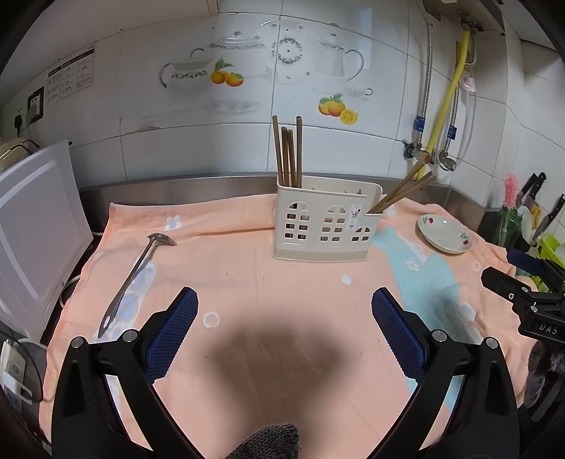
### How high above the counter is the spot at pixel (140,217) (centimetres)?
3.6

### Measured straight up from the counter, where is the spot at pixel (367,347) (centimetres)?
0.0

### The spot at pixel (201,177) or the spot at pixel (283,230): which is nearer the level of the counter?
spot at pixel (283,230)

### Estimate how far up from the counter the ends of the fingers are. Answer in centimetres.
16.5

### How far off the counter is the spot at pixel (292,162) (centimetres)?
18.3

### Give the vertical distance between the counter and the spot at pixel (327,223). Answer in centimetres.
8.2

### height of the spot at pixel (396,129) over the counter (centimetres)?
25.3

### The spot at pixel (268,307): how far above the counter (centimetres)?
0.0

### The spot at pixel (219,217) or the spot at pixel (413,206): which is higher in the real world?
spot at pixel (413,206)

